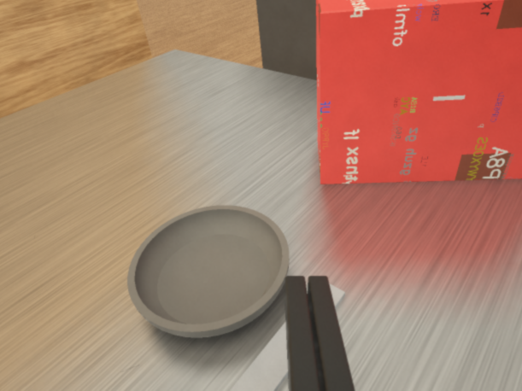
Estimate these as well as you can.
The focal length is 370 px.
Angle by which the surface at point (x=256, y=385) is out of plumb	90°
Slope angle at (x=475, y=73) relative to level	90°
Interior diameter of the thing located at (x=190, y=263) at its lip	8.0 cm
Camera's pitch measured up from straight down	51°
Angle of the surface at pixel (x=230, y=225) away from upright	42°
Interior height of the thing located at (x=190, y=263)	1.4 cm
